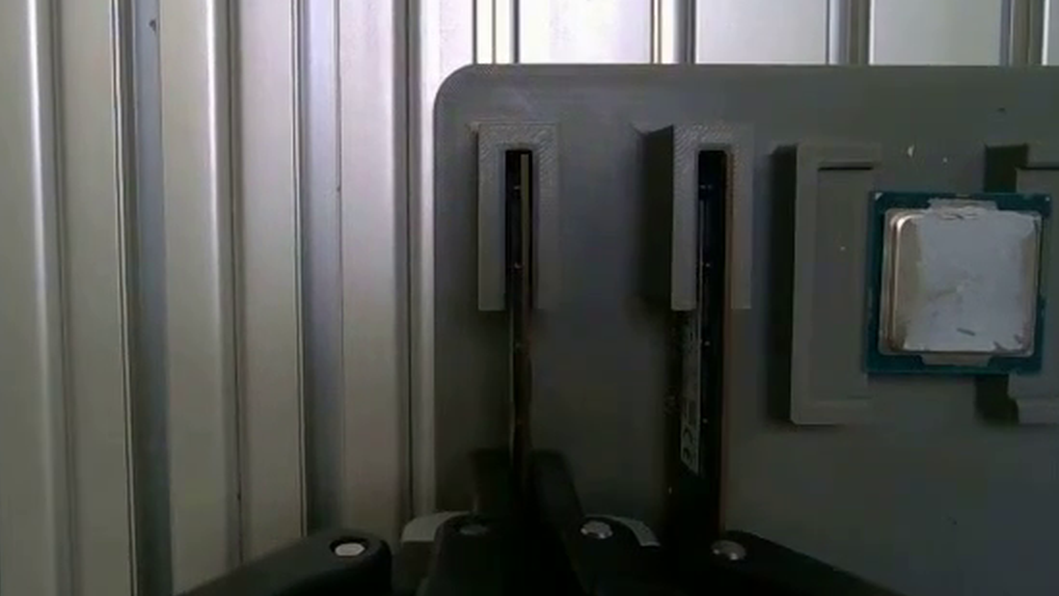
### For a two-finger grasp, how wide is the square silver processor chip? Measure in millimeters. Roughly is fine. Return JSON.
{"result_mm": 32}

